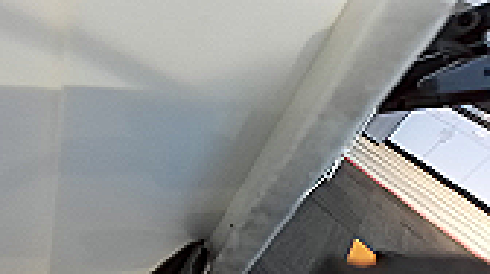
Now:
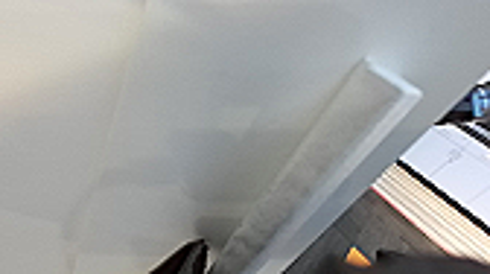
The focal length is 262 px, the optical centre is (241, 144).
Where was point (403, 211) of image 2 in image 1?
[401, 195]
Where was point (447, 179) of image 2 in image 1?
[441, 159]
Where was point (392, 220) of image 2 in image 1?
[391, 205]
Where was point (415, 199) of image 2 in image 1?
[411, 182]
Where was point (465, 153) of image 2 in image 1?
[456, 131]
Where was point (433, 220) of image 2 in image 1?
[430, 201]
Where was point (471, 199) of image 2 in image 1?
[465, 176]
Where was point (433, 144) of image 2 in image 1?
[424, 125]
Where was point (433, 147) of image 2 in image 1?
[424, 128]
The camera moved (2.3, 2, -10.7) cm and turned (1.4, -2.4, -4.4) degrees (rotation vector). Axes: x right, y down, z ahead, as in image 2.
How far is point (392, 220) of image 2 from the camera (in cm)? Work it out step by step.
In image 1: (391, 205)
Lens distortion: small
Without the rotation = (391, 205) rotated by (-1.4, 2.4, 4.4) degrees = (401, 226)
Parallax in x = 401 - 392 = 9 px, too small to triangulate
Depth by eye ~ 240.2 cm
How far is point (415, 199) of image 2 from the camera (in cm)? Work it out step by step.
In image 1: (411, 182)
Lens distortion: small
Without the rotation = (411, 182) rotated by (-1.4, 2.4, 4.4) degrees = (424, 204)
Parallax in x = 424 - 415 = 9 px, too small to triangulate
Depth by eye ~ 300.2 cm
